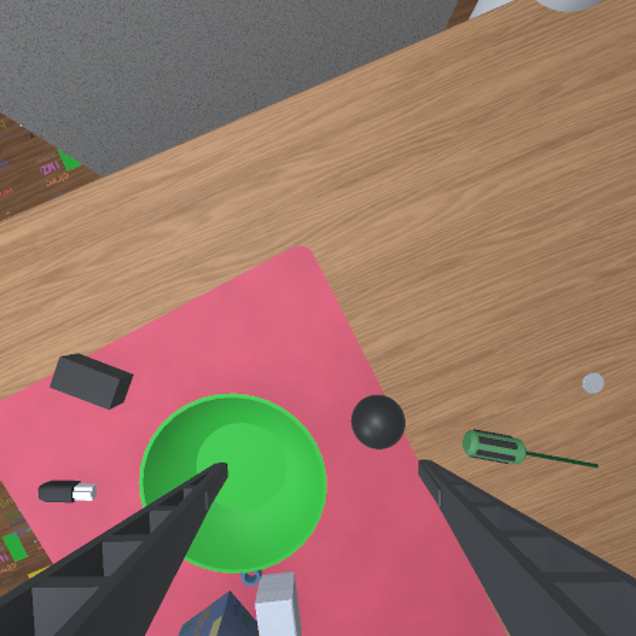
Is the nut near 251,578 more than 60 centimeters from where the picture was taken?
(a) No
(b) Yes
(a) No

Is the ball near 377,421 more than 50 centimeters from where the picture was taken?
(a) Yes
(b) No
(b) No

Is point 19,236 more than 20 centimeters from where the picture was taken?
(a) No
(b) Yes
(b) Yes

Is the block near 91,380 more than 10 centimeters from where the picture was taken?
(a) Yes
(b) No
(a) Yes

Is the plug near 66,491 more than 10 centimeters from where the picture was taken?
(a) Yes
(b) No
(a) Yes

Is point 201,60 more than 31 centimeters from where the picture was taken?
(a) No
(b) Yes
(b) Yes

